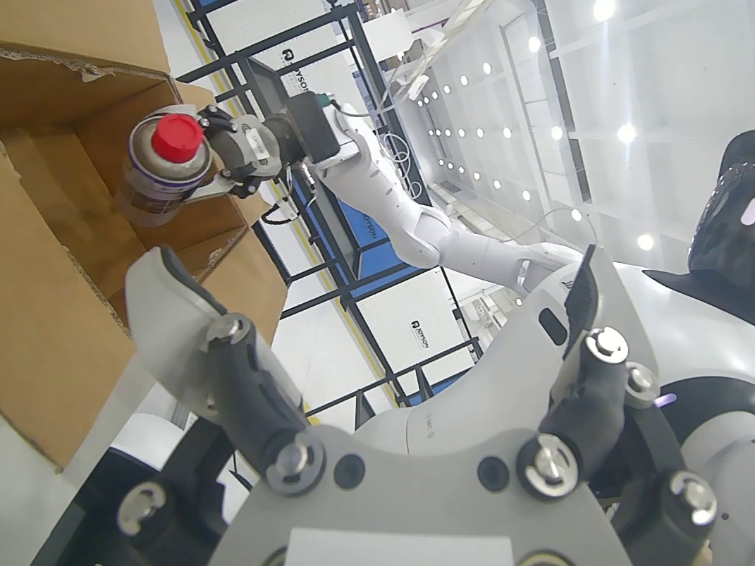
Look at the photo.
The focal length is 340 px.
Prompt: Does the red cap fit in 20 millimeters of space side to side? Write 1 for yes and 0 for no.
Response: 0

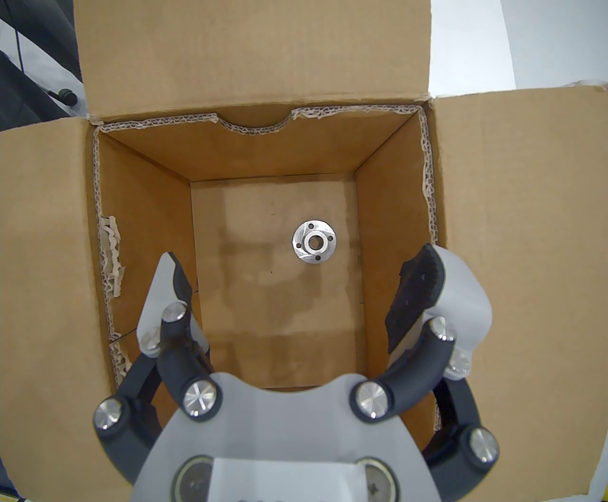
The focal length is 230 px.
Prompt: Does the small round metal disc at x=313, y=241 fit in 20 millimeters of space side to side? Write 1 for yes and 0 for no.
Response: 0

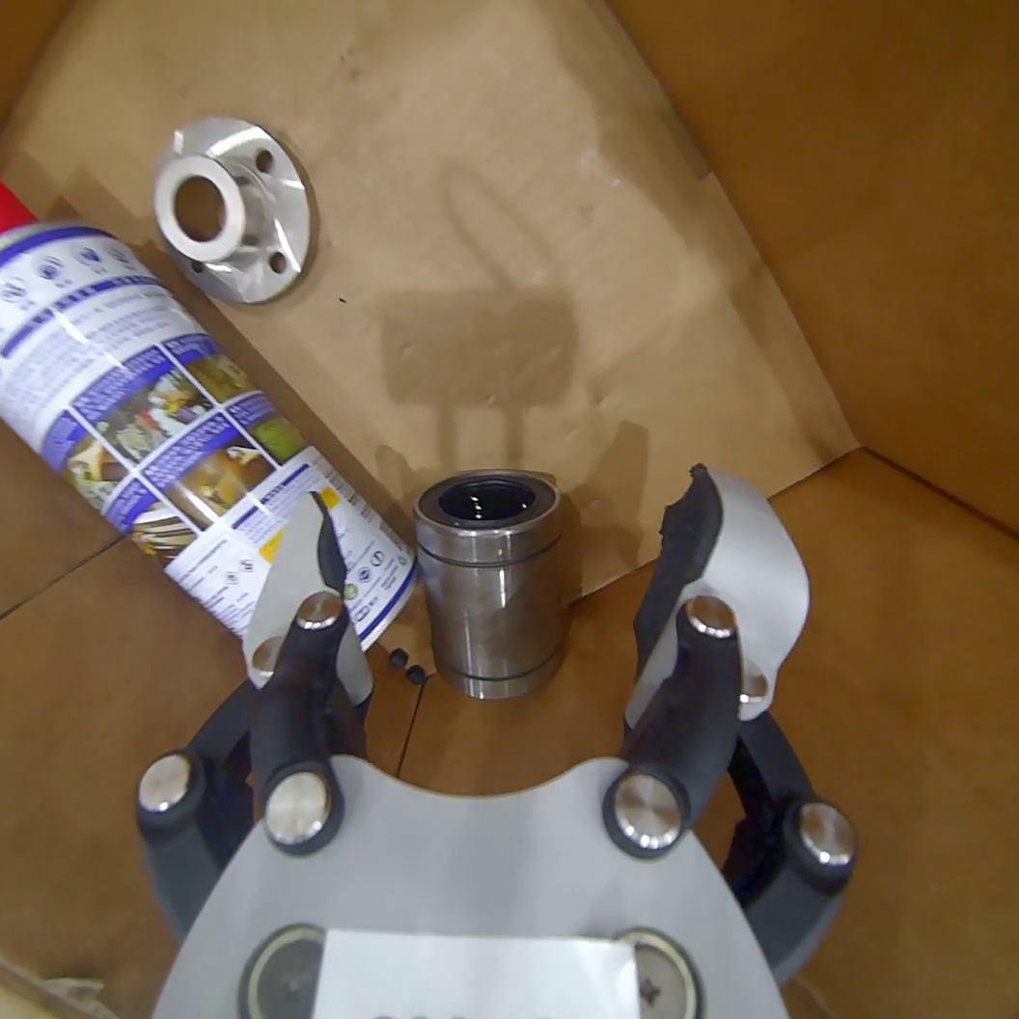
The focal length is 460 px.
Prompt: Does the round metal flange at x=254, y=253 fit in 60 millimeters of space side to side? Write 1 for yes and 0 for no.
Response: 1

